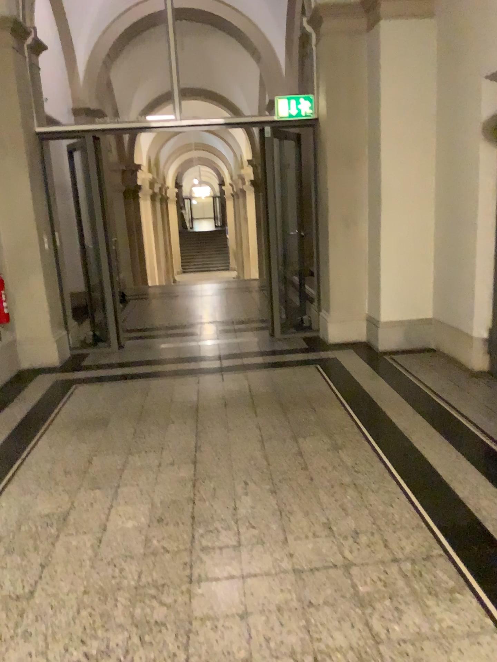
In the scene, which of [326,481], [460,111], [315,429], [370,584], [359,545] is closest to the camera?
[370,584]

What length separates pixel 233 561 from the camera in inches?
86.8

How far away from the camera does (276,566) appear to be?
216cm

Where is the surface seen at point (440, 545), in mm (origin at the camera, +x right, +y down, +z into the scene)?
(770, 876, 2221)

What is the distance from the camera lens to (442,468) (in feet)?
9.29

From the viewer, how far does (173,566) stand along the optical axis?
7.19ft

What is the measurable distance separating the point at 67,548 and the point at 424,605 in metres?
1.45

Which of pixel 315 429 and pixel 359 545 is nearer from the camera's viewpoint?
pixel 359 545

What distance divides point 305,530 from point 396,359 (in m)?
2.68

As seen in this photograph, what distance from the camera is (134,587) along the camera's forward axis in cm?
208

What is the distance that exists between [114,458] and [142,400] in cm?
98

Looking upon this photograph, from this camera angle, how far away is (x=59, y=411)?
4.03 metres

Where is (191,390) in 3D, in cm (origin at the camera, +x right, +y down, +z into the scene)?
(-46, 49, 434)

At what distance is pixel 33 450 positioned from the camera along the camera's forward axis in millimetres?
3383

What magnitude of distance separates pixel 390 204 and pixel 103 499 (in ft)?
11.7

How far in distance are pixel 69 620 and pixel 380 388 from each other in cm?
278

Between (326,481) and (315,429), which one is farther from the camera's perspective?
(315,429)

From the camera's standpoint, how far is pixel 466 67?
406 cm

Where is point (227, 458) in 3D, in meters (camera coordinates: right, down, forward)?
(-0.12, 0.73, 3.12)

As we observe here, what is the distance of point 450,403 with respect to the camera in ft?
12.2

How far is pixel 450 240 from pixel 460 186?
446 mm

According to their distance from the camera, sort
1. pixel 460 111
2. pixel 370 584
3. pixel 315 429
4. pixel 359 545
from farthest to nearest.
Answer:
pixel 460 111 > pixel 315 429 > pixel 359 545 > pixel 370 584
